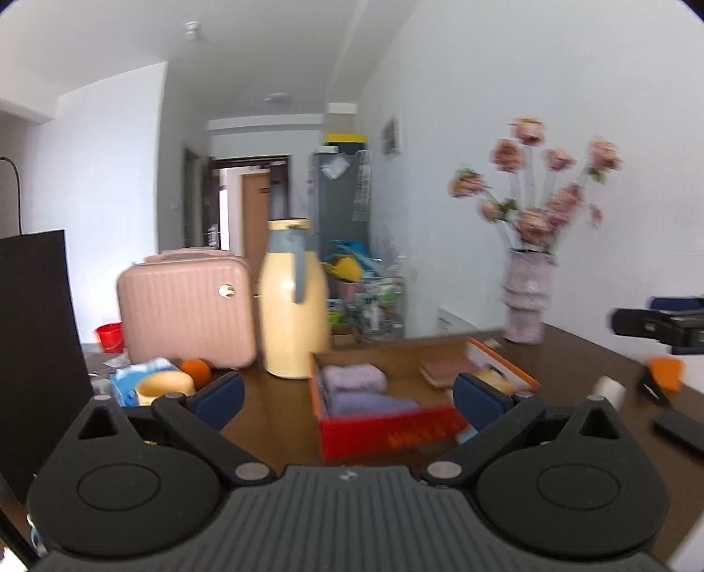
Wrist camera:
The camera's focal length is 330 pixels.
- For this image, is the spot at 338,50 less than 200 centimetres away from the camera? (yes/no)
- no
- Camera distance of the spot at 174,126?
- 264.9 centimetres
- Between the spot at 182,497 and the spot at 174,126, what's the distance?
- 356.4 centimetres
